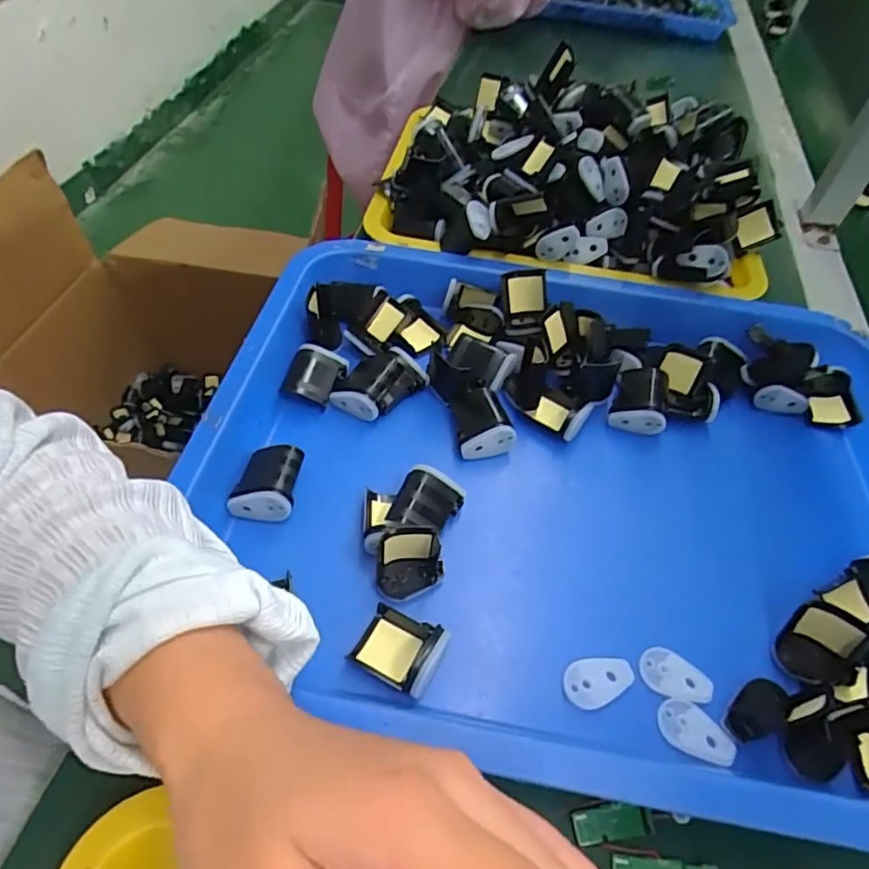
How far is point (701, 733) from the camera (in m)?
0.270
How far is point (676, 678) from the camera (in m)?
0.287
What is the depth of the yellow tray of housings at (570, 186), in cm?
49.7
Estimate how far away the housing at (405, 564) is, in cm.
29.9
